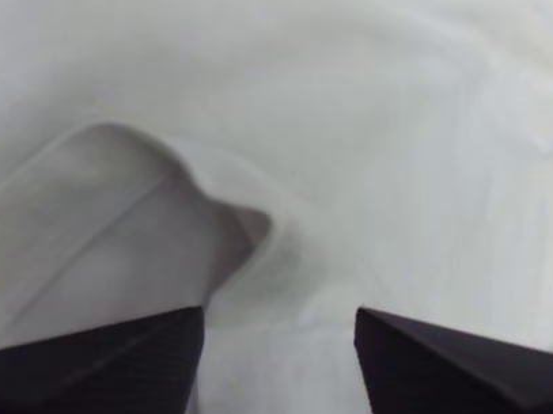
Input: Compute the depth of the point at <319, 322> in camera coordinates. Use a full sentence.
Output: From the lens, the point at <319, 322> is about 16.5 centimetres away.
Input: Compute the depth of the point at <161, 331> in camera coordinates. Use a full sentence.
Output: From the lens, the point at <161, 331> is about 8.2 centimetres away.
Input: Compute the depth of the point at <406, 411> in camera coordinates. Use a full sentence.
Output: From the lens, the point at <406, 411> is about 7.7 centimetres away.
Input: Compute the depth of the point at <249, 181> in camera coordinates. Use a full sentence.
Output: From the lens, the point at <249, 181> is about 14.8 centimetres away.
Input: Compute the depth of the point at <151, 137> in camera coordinates. Use a full sentence.
Output: From the lens, the point at <151, 137> is about 12.9 centimetres away.
